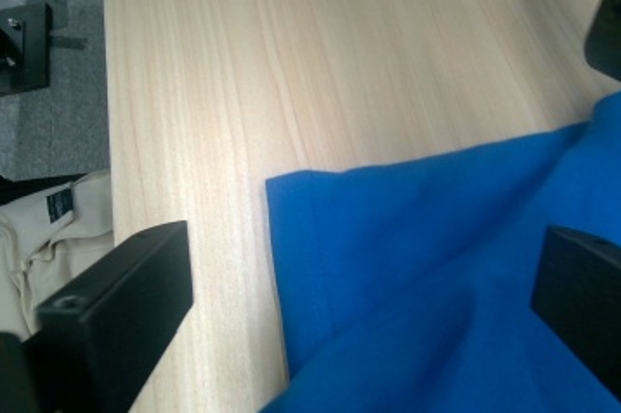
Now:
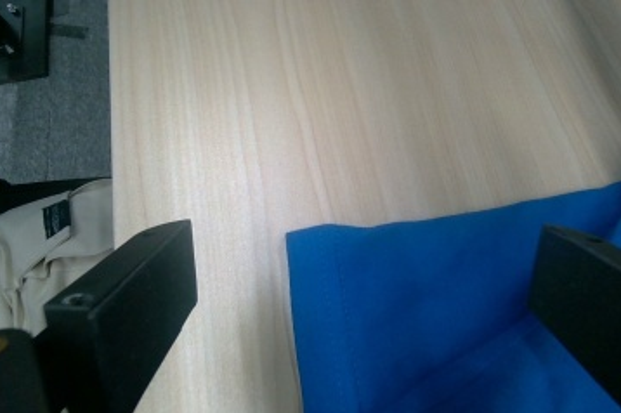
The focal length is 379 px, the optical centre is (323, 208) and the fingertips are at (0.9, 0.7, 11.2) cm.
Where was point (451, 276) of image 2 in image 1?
[416, 211]
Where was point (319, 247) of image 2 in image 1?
[296, 190]
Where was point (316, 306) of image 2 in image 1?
[293, 240]
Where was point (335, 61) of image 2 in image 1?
[310, 32]
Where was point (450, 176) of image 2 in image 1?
[414, 126]
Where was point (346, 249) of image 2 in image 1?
[320, 190]
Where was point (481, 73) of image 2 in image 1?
[442, 37]
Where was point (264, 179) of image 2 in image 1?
[246, 135]
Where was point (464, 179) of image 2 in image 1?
[426, 129]
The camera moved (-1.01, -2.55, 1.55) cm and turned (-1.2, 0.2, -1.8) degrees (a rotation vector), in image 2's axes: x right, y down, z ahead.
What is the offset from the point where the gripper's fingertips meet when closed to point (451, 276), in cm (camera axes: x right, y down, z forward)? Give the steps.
Same point in image 1: (416, 211)
Lens distortion: small
Corrected for the turn = (416, 211) rotated by (1.2, -0.2, 1.8) degrees = (415, 206)
Parallax in y = 206 - 276 = -70 px
Pixels from centre = 206 - 208 = -2 px
Depth = (focal length · move down - pixels from centre · move ahead) / parallax = (379 · (-2.55) - (-2) · 1.55) / (-70) = (-966.45 - (-3.1)) / (-70) = -963.35 / (-70) = 13.8 cm
Right of the camera = (x - centre x) · depth / focal length = (451 - 323) · 13.8 / 379 = 4.7 cm
Down from the camera = (y - centre y) · depth / focal length = (276 - 208) · 13.8 / 379 = 2.5 cm
Offset = (right, down, depth) - fingertips = (4.7, 2.5, 13.8) - (0.9, 0.7, 11.2) = (3.8, 1.8, 2.6) cm
Would the fingertips close on that exact spot? no
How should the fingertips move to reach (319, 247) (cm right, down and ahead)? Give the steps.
Same point in image 1: (296, 190)
Lens distortion: small
Corrected for the turn = (296, 190) rotated by (1.2, -0.2, 1.8) degrees = (295, 181)
Parallax in y = 181 - 247 = -66 px
Pixels from centre = 181 - 208 = -27 px
Depth = (focal length · move down - pixels from centre · move ahead) / parallax = (379 · (-2.55) - (-27) · 1.55) / (-66) = (-966.45 - (-41.85)) / (-66) = -924.6 / (-66) = 14.0 cm
Right of the camera = (x - centre x) · depth / focal length = (319 - 323) · 14.0 / 379 = -0.1 cm
Down from the camera = (y - centre y) · depth / focal length = (247 - 208) · 14.0 / 379 = 1.4 cm
Offset = (right, down, depth) - fingertips = (-0.1, 1.4, 14.0) - (0.9, 0.7, 11.2) = (-1.0, 0.7, 2.8) cm
Would the fingertips close on that exact spot? no
